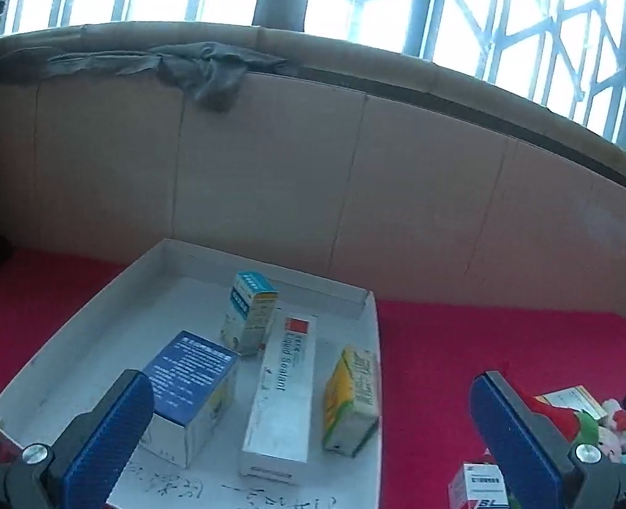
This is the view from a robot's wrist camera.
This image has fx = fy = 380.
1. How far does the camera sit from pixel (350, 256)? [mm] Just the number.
473
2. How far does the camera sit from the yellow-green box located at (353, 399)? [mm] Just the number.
247
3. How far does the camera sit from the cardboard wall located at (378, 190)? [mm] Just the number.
443
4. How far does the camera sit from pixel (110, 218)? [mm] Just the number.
415
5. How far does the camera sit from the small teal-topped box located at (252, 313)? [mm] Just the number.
314
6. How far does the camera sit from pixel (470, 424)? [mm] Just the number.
309
